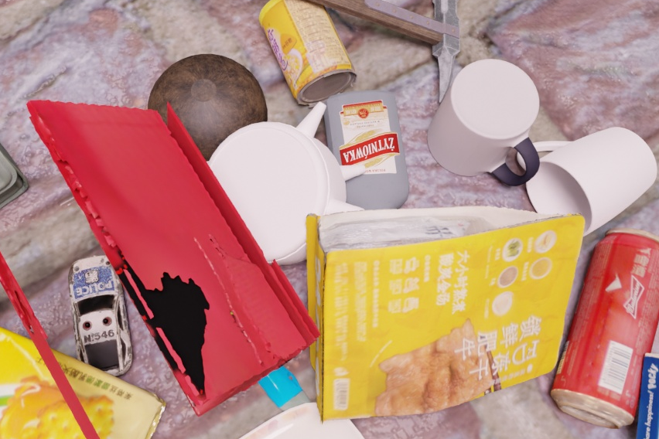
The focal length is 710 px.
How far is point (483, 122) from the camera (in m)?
0.63
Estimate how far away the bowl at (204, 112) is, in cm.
69.4
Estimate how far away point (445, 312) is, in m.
0.55
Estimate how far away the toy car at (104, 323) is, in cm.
63.7
